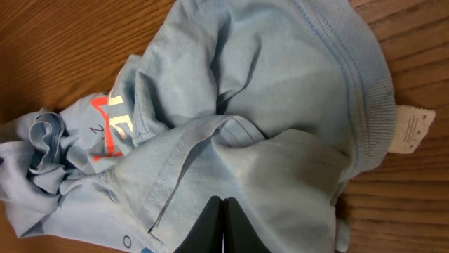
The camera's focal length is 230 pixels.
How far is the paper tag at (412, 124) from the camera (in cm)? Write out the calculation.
True size ≈ 2.6 cm
Edges: (408, 153), (416, 107)
Size in the image = √((416 − 408)² + (153 − 107)²) = 47 px
Depth = focal length × true size ÷ size in the image = 230 × 2.6 ÷ 47 = 12.7 cm
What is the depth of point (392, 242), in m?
0.15
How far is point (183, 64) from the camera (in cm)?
14.4
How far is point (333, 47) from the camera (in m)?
0.14
